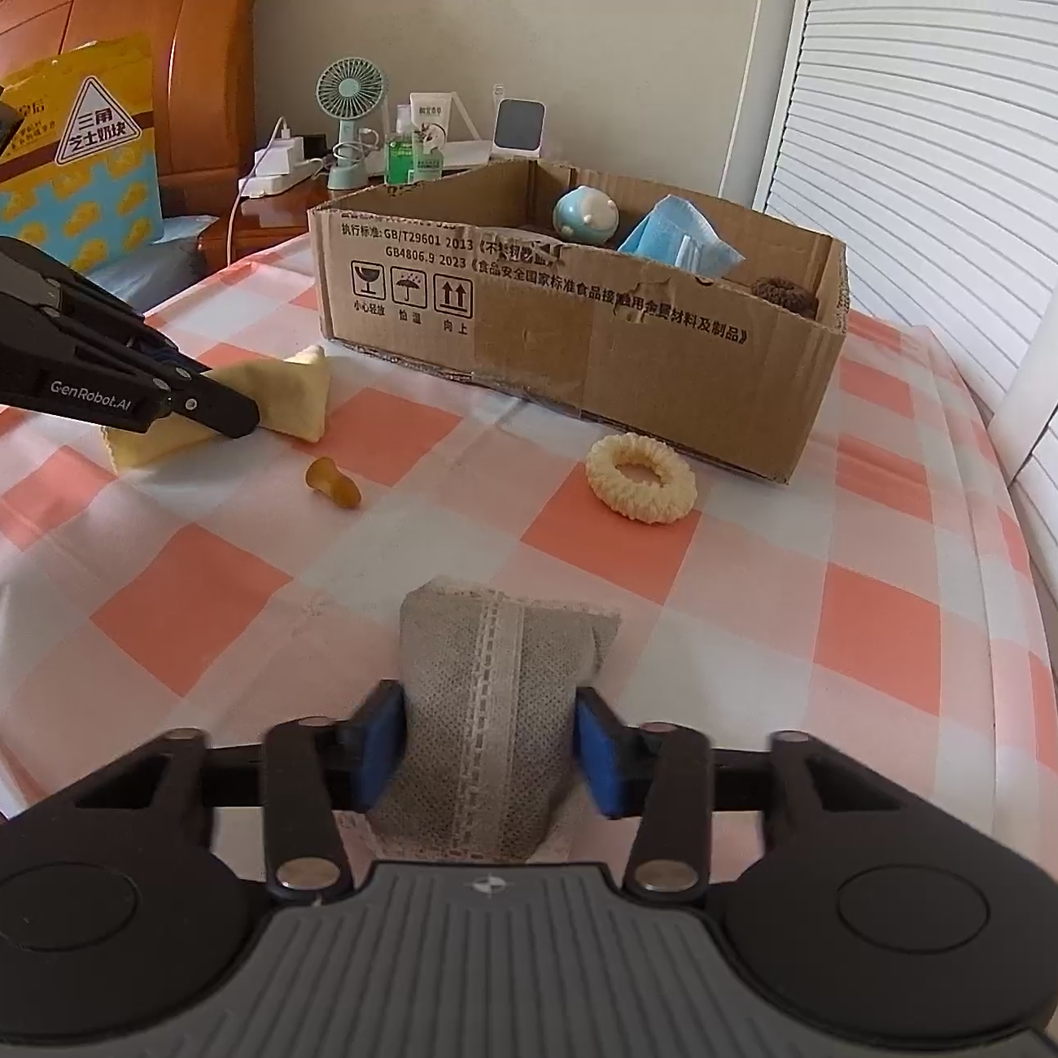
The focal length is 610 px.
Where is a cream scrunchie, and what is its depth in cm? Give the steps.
Pixel: (642, 501)
Opposite edges: (587, 456), (695, 499)
Span in the image = √((695 - 587)² + (499 - 456)²) = 116 px
Actual span ≈ 4.5 cm
Depth = focal length · actual span / span in the image = 610 · 4.5 / 116 = 23.7 cm
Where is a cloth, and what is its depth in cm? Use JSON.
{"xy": [72, 611], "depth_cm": 17.6}
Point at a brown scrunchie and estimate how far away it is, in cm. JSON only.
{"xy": [787, 295], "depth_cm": 35.1}
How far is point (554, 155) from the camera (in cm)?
86.6
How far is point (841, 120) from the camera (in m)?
0.545
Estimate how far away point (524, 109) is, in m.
0.643
